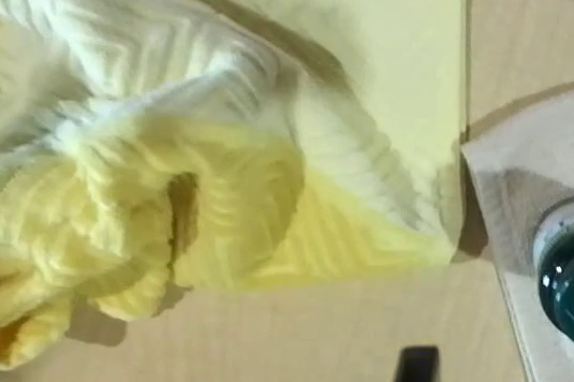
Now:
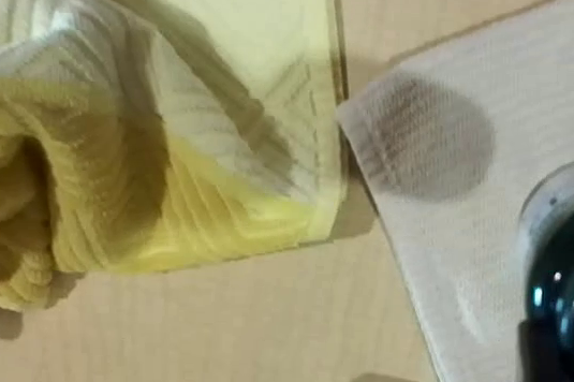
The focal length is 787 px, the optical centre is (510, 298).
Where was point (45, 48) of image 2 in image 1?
[213, 90]
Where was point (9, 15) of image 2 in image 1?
[167, 50]
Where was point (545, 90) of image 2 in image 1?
out of view
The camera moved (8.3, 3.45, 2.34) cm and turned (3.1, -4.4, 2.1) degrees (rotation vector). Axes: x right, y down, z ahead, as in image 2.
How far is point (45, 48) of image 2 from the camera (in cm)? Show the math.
In image 1: (213, 90)
Lens distortion: small
Without the rotation = (213, 90) rotated by (-3.1, 4.4, -2.1) degrees = (277, 149)
Parallax in x = 277 - 45 = 232 px
Pixels from centre = 277 - 510 = -233 px
Depth = (focal length · move right - pixels from centre · move ahead) / parallax = (787 · 8.3 - (-233) · 2.34) / 232 = (6532.1 - (-545.22)) / 232 = 7077.32 / 232 = 30.5 cm
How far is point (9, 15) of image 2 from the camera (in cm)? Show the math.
In image 1: (167, 50)
Lens distortion: small
Without the rotation = (167, 50) rotated by (-3.1, 4.4, -2.1) degrees = (234, 114)
Parallax in x = 234 - 9 = 225 px
Pixels from centre = 234 - 510 = -276 px
Depth = (focal length · move right - pixels from centre · move ahead) / parallax = (787 · 8.3 - (-276) · 2.34) / 225 = (6532.1 - (-645.84)) / 225 = 7177.94 / 225 = 31.9 cm
